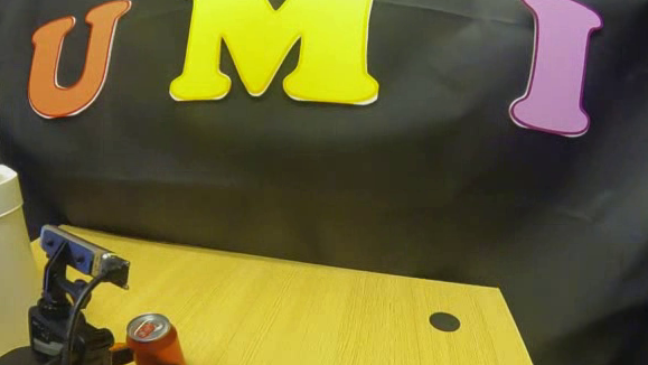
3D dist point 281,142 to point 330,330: 0.35 meters
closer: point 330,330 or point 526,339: Point 330,330
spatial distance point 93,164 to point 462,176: 0.70 meters
